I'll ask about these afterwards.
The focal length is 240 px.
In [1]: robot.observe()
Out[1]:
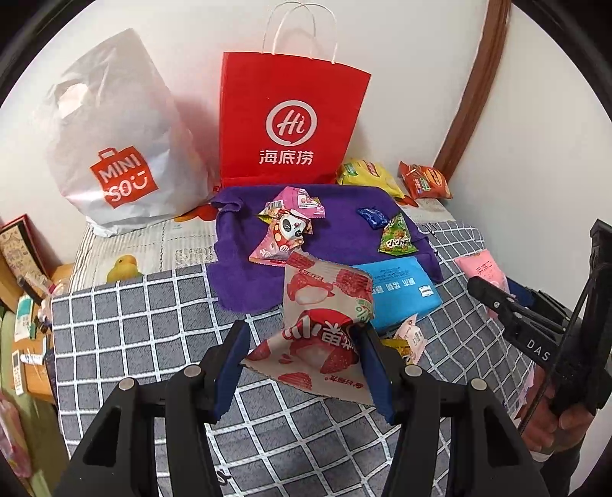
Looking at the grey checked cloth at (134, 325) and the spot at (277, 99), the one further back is the spot at (277, 99).
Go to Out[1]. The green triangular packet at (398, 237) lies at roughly 376 mm from the camera.
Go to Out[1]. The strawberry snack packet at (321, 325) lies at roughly 91 mm from the camera.
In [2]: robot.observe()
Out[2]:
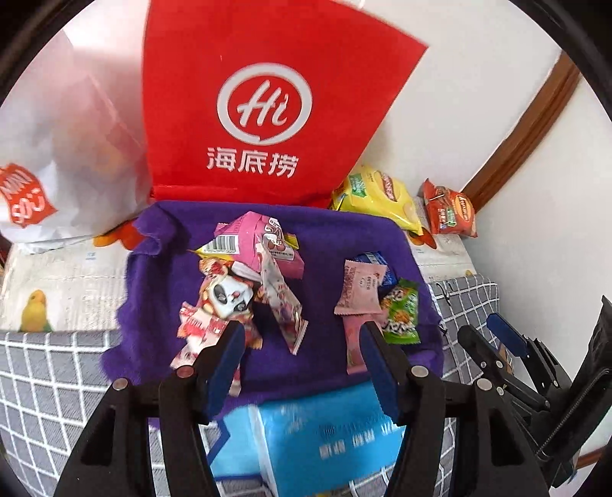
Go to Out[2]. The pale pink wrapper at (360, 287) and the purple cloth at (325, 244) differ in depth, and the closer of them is the pale pink wrapper.
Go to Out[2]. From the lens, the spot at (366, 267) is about 285 mm away.
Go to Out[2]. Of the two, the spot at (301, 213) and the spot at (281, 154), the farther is the spot at (301, 213).
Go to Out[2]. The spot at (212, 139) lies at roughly 188 mm from the camera.
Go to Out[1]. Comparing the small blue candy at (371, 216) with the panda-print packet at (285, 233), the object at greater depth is the small blue candy.
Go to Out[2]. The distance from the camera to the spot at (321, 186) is 265 mm.
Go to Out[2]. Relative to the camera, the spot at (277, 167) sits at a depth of 232 mm.
